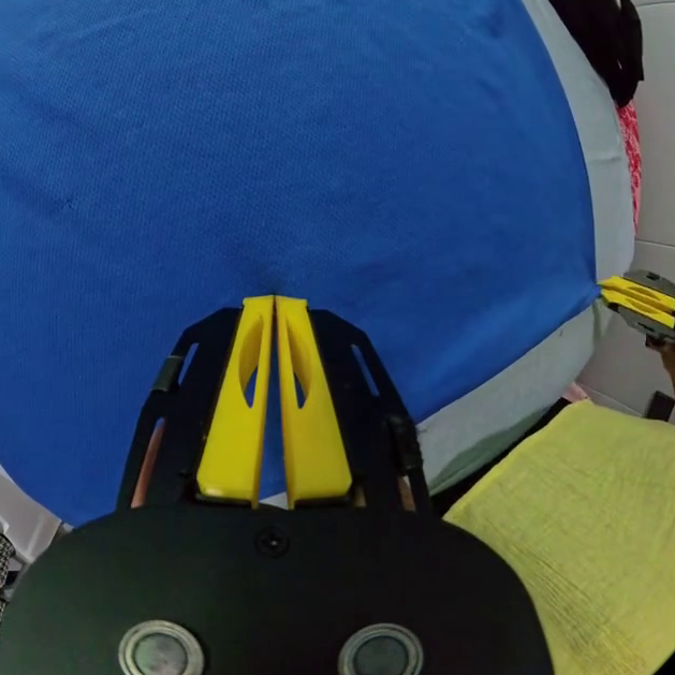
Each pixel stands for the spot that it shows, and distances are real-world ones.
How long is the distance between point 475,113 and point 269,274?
0.702ft

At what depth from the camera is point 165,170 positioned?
13.1 centimetres

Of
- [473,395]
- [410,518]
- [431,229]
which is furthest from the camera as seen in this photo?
[473,395]

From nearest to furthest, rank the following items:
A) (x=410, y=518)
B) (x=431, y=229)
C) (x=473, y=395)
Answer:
(x=410, y=518), (x=431, y=229), (x=473, y=395)

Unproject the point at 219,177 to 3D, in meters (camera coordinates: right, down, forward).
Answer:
(-0.063, -0.089, 0.144)

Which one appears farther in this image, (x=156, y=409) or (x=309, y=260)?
(x=309, y=260)

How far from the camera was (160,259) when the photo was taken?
14.6cm

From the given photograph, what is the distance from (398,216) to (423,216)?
21mm

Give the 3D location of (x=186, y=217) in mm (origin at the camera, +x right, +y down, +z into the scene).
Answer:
(-82, -67, 144)

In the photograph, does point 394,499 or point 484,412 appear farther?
point 484,412

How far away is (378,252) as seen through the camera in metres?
0.196

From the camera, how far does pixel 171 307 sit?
0.514 feet

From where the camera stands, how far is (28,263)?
11.2 cm

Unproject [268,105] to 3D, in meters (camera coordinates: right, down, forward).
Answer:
(-0.034, -0.135, 0.141)

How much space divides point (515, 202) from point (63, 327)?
0.362m

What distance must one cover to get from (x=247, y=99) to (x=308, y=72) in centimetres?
4.5

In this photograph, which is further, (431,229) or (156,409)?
(431,229)

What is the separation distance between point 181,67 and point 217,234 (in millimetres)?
107

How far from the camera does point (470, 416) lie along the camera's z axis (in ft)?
0.963

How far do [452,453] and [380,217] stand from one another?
0.249m

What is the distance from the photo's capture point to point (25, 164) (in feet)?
0.301

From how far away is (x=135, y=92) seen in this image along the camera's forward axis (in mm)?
108

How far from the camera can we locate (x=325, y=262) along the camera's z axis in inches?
7.25
